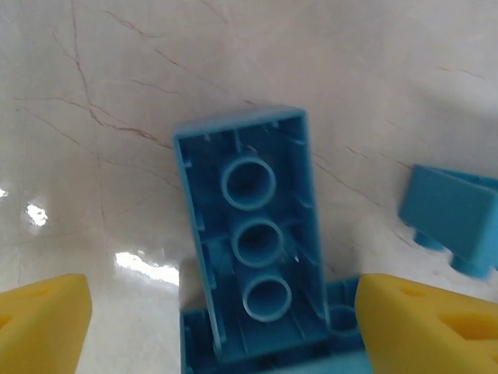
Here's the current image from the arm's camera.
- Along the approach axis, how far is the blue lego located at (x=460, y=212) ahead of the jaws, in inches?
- 0.4 inches
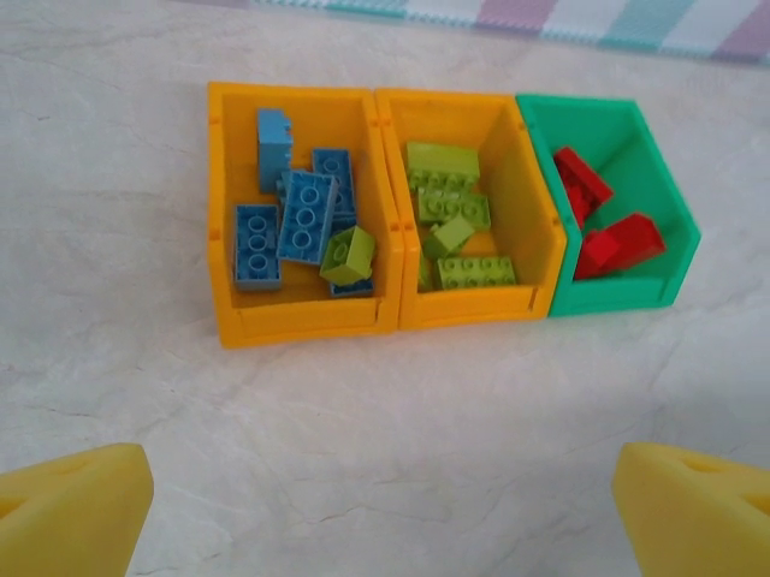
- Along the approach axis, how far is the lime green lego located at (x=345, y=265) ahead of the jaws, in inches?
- 8.7 inches
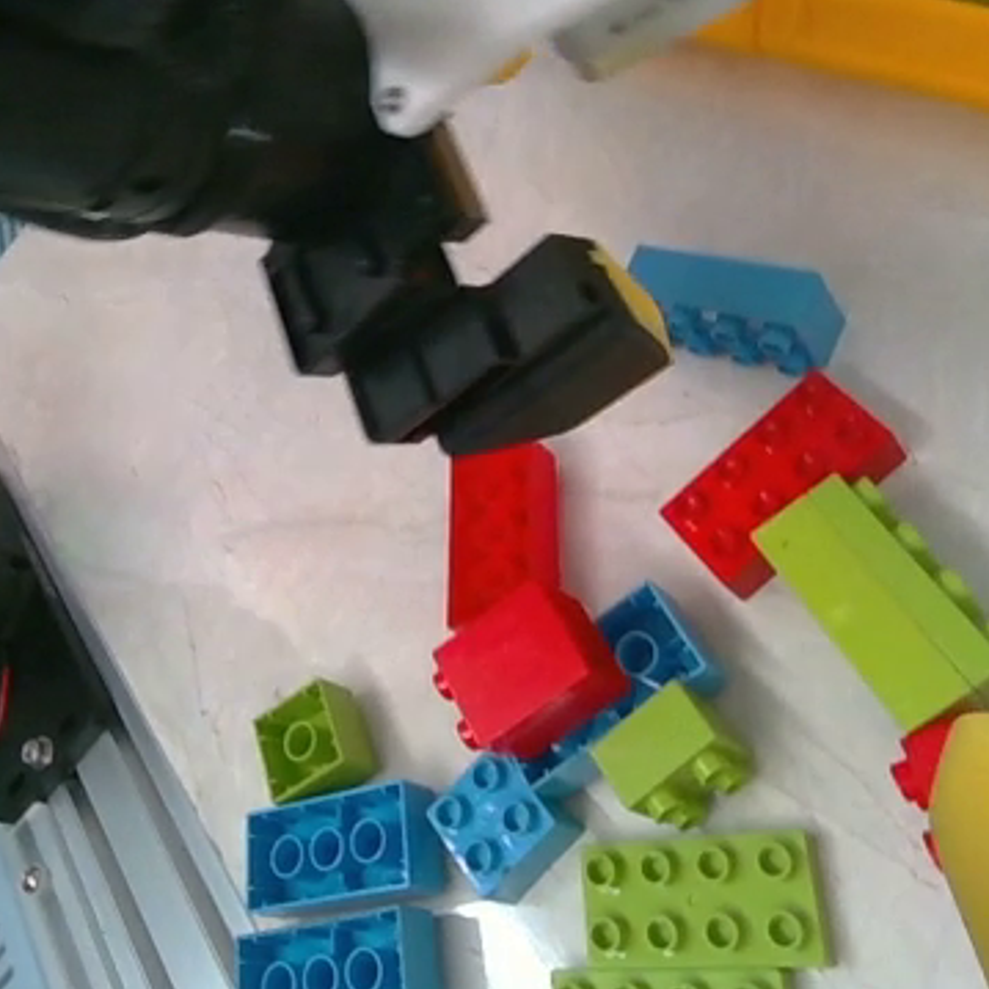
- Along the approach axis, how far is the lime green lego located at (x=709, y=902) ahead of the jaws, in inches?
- 4.9 inches
